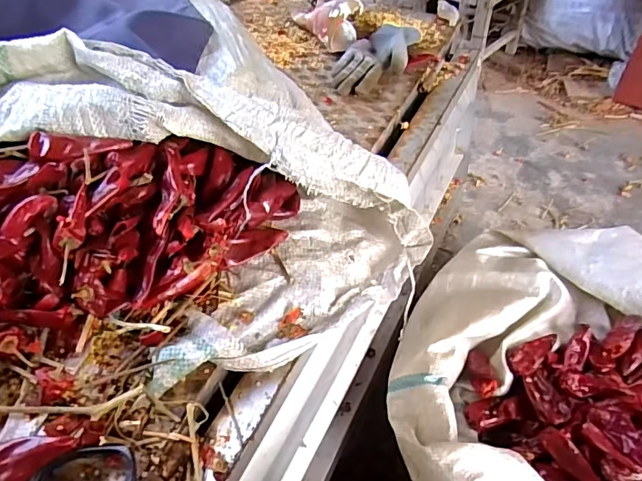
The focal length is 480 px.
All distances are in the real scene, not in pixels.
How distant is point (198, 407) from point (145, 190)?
19.5cm

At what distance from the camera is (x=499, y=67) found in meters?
1.516

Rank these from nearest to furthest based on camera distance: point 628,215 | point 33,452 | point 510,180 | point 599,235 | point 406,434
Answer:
1. point 33,452
2. point 406,434
3. point 599,235
4. point 628,215
5. point 510,180

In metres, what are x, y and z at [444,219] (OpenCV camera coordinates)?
(0.225, -0.038, 0.884)

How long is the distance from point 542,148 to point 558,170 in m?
0.091

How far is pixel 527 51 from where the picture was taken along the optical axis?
1.499m

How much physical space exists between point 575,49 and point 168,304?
1.427 metres

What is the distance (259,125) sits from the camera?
0.404 m

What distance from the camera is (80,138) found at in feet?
1.328

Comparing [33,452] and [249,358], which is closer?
[33,452]

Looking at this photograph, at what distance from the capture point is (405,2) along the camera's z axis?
1.569 m

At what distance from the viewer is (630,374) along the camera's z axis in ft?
2.155

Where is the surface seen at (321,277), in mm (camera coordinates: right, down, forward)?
(0, 36, 461)

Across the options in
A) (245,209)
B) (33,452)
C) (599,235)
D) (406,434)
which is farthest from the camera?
(599,235)

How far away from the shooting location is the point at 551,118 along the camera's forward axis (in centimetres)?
138.4

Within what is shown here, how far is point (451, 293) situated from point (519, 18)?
1.090 metres

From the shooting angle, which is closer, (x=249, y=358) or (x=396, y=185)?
(x=249, y=358)

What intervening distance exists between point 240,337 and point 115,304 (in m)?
0.110

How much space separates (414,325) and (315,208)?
28.0 cm

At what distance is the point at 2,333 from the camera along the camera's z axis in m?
0.374

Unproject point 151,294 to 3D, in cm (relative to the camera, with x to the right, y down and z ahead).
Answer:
(-14.7, 4.7, 40.6)

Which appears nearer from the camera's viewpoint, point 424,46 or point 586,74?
point 424,46

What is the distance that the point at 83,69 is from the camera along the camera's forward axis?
449 mm
